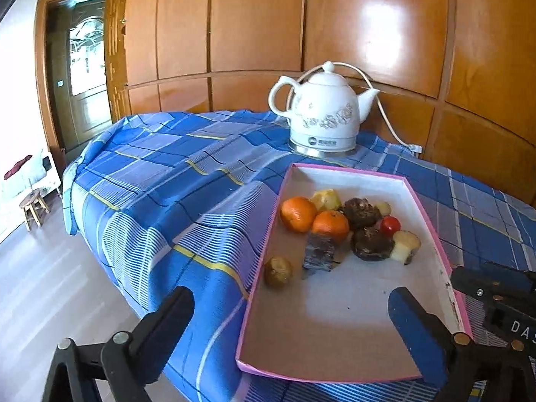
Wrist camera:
[request] Would a 2 inches gap between the fingers be too small for the orange located at (297,212)?
[reply] No.
[request] In the image, to move the dark wrinkled fruit located at (369,245) to the tray located at (325,328), is the direction down or up?
[reply] down
[request] Look at the kettle. Is the dark wrinkled fruit located at (369,245) farther from the camera than that, or closer?
[reply] closer
